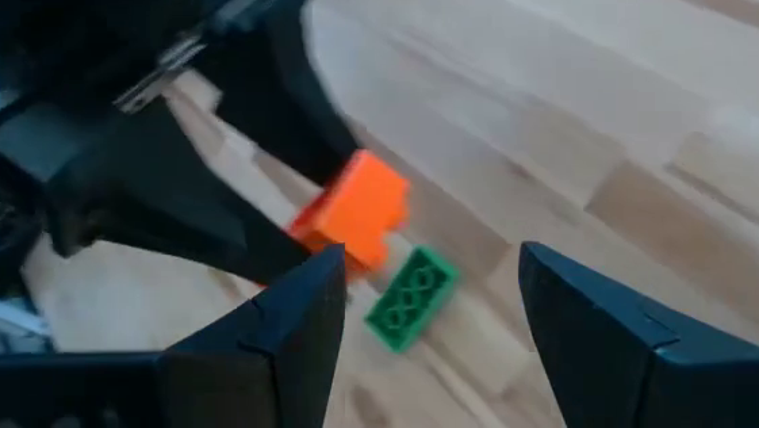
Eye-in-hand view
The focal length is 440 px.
the green block at (405,310) distance from viewpoint ... 29 centimeters
finger-to-red-orange block at (356,211) gap ... 5 centimeters
the green block at (405,310) up/down from approach axis (gripper frame) ... down: 12 centimeters
